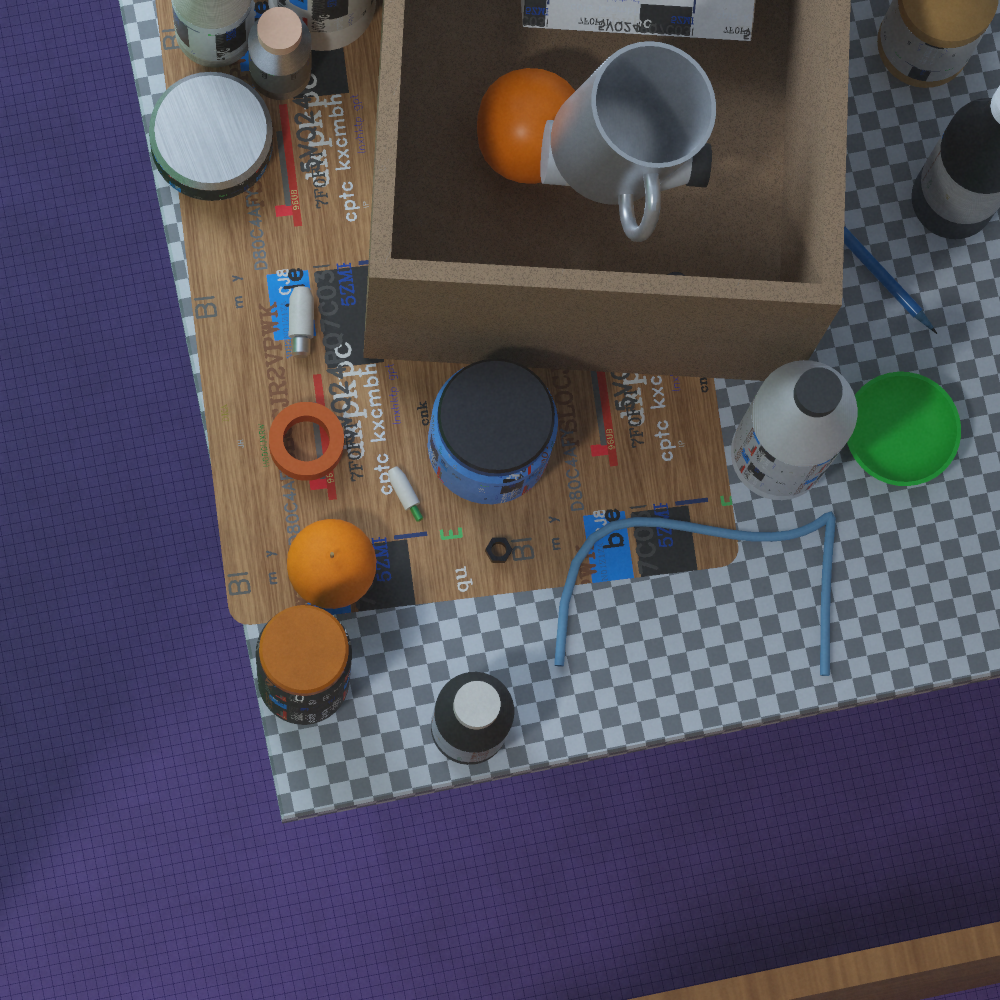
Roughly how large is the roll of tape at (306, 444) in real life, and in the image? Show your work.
Real size ≈ 5.4 cm
Opposite edges: (306, 402), (306, 480)
Size in the image = 480 - 402 = 78 px
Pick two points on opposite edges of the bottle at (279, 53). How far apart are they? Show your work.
Real size ≈ 4.3 cm
Opposite edges: (248, 53), (311, 53)
Size in the image = 311 - 248 = 63 px
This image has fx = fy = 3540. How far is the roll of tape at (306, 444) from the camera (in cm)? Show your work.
Distance = focal length · real size / size in the image = 3540 · 5.4 / 78 = 245.1 cm
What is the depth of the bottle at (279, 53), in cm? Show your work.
Distance = focal length · real size / size in the image = 3540 · 4.3 / 63 = 241.6 cm
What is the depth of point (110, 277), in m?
3.210
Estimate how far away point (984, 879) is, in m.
3.149
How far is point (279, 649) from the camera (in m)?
2.262
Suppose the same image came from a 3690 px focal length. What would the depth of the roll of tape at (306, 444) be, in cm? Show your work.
Distance = focal length · real size / size in the image = 3690 · 5.4 / 78 = 255.5 cm
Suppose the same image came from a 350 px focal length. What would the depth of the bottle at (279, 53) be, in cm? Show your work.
Distance = focal length · real size / size in the image = 350 · 4.3 / 63 = 23.9 cm
